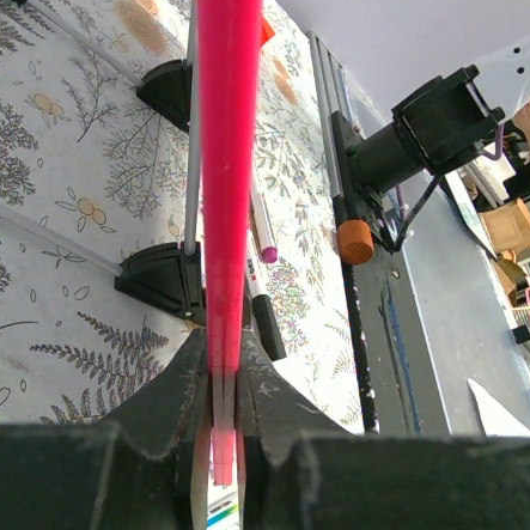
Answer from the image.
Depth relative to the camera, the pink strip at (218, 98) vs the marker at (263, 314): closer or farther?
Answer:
closer
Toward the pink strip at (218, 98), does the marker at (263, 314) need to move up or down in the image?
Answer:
up
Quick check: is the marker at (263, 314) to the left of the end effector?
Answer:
nope
